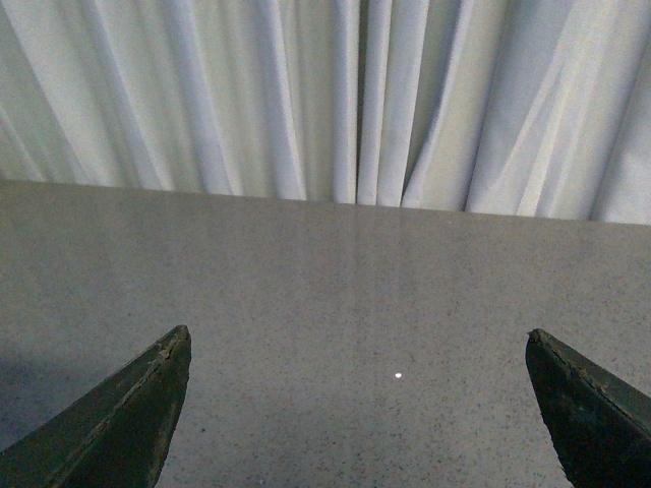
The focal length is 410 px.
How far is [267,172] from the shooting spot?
69.1 centimetres

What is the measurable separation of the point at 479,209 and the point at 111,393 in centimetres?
61.6

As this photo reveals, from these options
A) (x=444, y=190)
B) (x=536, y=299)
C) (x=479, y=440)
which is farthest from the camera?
(x=444, y=190)

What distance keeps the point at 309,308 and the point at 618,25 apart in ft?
1.582

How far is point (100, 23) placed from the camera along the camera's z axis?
1.930ft

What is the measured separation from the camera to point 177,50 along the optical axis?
596mm

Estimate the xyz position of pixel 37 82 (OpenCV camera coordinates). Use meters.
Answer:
(-0.483, -0.278, 0.670)

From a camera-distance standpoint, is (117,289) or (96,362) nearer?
(96,362)

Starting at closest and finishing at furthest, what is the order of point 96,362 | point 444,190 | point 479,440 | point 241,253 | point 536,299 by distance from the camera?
point 479,440 < point 96,362 < point 536,299 < point 241,253 < point 444,190

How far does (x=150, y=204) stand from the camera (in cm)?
69.9

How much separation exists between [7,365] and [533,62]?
0.661 metres

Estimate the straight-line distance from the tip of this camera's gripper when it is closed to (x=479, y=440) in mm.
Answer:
277

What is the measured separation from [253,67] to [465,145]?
0.331m

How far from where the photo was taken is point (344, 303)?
464 mm

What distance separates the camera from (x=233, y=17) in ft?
1.855

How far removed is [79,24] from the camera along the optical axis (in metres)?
0.621

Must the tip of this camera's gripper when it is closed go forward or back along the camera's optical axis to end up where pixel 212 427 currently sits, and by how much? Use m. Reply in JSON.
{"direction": "forward", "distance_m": 0.235}

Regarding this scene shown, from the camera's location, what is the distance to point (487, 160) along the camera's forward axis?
57.1 cm

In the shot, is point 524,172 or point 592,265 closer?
point 592,265

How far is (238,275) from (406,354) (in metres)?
0.236

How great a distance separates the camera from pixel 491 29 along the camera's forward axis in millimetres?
491

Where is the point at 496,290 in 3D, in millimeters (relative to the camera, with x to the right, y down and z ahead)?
(201, 49, 474)

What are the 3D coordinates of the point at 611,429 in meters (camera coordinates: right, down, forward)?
(0.052, 0.033, 0.072)

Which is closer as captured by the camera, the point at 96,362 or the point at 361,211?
the point at 96,362

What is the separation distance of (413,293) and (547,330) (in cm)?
14.4

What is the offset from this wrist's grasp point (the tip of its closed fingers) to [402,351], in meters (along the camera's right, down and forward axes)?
(0.067, 0.079, 0.299)

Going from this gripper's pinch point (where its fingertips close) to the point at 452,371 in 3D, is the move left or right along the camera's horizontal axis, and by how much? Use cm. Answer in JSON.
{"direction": "right", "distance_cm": 10.9}
